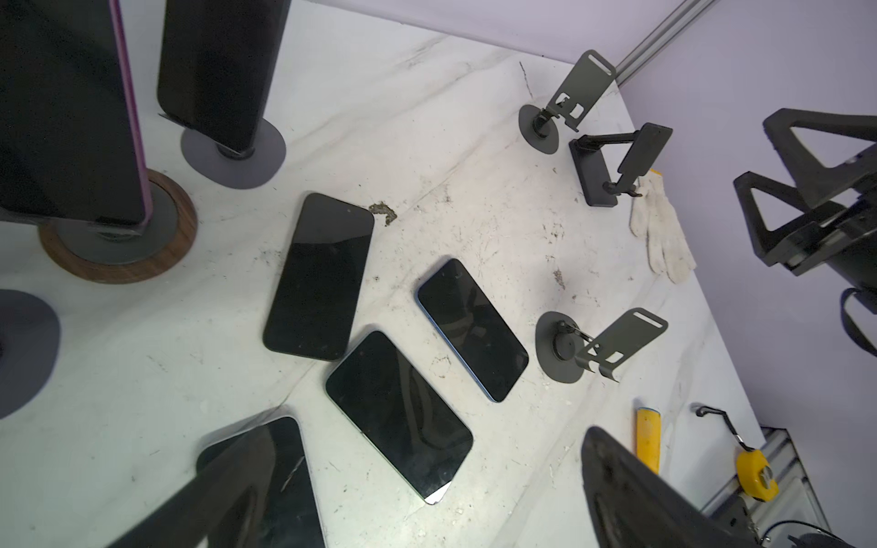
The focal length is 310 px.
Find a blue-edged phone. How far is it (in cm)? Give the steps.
Position in the image: (452, 299)
Endpoints: (433, 274), (514, 383)
Span in the image = sqrt((514 - 433)**2 + (383 - 274)**2) = 136 px
Physical span ~ 14.5 cm
Distance = focal length * physical span / span in the image = 310 * 14.5 / 136 = 33.1 cm
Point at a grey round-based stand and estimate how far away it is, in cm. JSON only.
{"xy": [245, 172], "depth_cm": 29.8}
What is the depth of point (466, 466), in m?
0.30
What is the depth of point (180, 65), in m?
0.22
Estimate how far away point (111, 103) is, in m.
0.16
